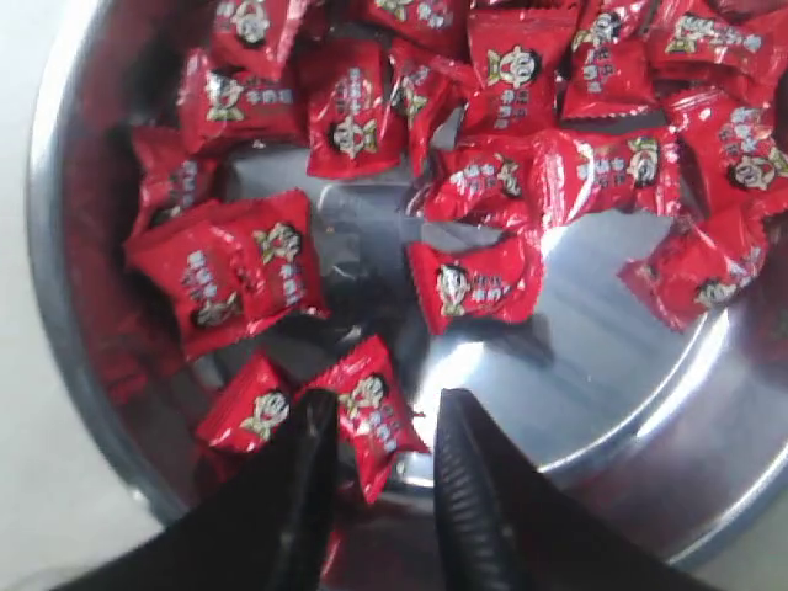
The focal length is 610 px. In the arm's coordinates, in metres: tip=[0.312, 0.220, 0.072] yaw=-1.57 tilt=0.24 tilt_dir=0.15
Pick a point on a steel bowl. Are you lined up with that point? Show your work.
Steel bowl: pixel (592, 383)
Going straight down, the gripper lands at: (395, 335)
Offset right in the picture ≈ 0.067 m
Offset up in the picture ≈ -0.014 m
Picture right, in the arm's axes = (cos(yaw), sin(yaw)) = (cos(-1.57), sin(-1.57)) = (0.001, -1.000)
Picture up, in the arm's axes = (-sin(yaw), cos(yaw)) = (1.000, 0.001)
Move = offset right · picture right + offset up · picture up = 0.067 · (0.001, -1.000) + (-0.014) · (1.000, 0.001) = (-0.014, -0.067) m
New position = tip + move = (0.312, 0.220) + (-0.014, -0.067) = (0.298, 0.153) m
Length of the move = √((-0.014)² + (-0.067)²) = 0.068 m
Lined up (within 0.02 m)? 0.068 ≥ 0.02, so no
